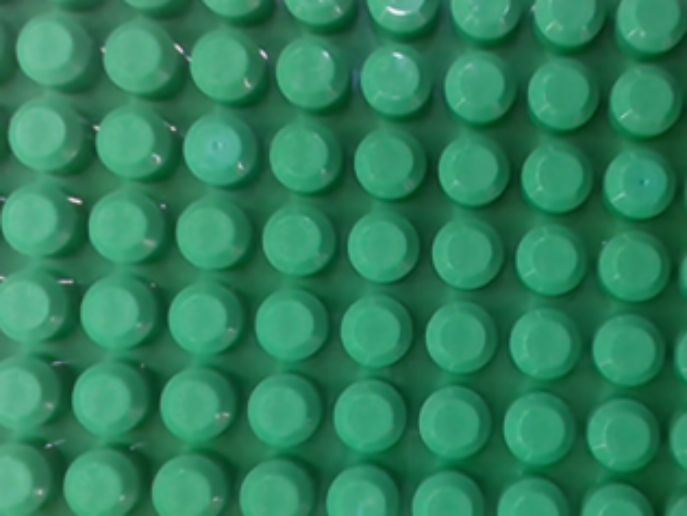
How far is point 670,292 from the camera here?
0.367 meters

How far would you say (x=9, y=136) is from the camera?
38.6 cm

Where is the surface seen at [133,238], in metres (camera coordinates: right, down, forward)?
(-0.077, -0.007, 0.377)

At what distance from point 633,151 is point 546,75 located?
44 mm

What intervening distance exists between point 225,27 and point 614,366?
0.646 feet

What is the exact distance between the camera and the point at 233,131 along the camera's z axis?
0.377 meters

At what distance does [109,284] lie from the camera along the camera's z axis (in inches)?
14.83

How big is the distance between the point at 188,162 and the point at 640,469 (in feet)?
0.679

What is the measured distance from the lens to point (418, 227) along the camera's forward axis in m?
0.379

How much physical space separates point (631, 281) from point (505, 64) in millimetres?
95

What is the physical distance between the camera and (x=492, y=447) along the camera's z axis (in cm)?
36.8

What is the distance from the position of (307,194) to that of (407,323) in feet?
0.206

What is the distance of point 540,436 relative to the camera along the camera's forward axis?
1.171 ft

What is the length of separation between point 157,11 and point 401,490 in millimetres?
204

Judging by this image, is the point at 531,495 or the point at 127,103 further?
the point at 127,103

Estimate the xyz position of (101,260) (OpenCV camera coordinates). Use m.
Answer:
(-0.091, 0.001, 0.387)

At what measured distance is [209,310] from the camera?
372mm

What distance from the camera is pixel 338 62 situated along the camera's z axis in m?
0.378

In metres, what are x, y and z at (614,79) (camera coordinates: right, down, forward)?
(0.105, -0.070, 0.375)

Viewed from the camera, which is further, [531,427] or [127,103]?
[127,103]
